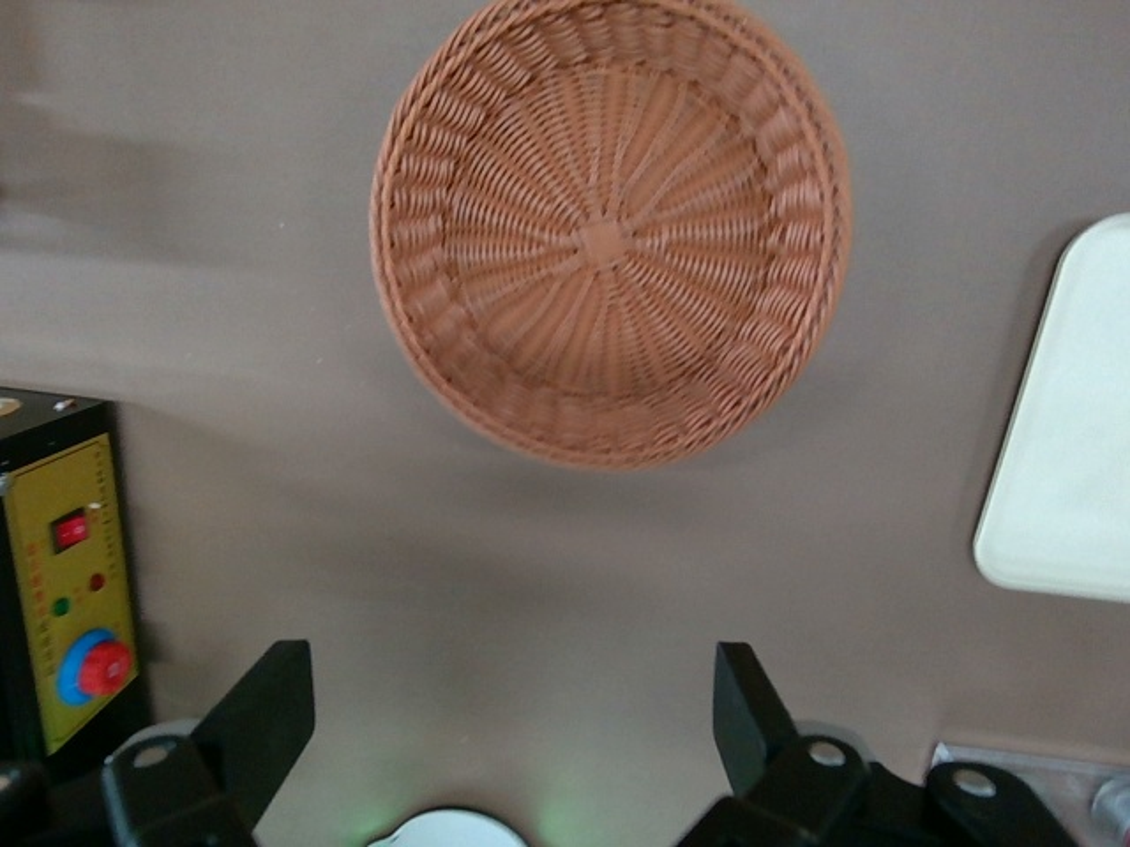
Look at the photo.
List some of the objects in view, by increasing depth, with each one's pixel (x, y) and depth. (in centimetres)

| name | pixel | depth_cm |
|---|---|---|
| brown wicker basket | [606, 233] | 45.8 |
| white plastic tray | [1056, 516] | 49.9 |
| black yellow control box | [73, 682] | 52.3 |

